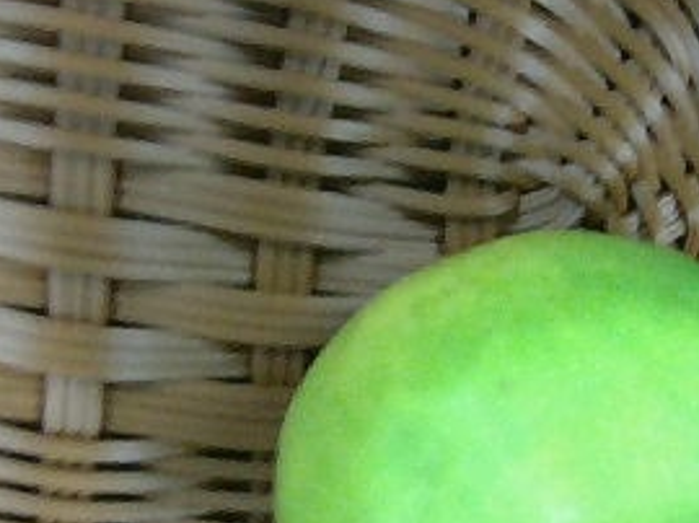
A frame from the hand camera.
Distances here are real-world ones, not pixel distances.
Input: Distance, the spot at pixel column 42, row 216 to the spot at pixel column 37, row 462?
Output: Roughly 0.040 m in a straight line.
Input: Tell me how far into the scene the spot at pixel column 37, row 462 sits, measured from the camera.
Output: The camera is 0.197 m from the spot at pixel column 37, row 462.
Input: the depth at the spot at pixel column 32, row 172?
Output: 0.186 m from the camera.
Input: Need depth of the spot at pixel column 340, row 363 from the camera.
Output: Roughly 0.160 m.
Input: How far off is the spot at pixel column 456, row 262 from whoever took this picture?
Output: That's 0.163 m.
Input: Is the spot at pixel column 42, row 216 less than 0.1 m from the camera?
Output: No
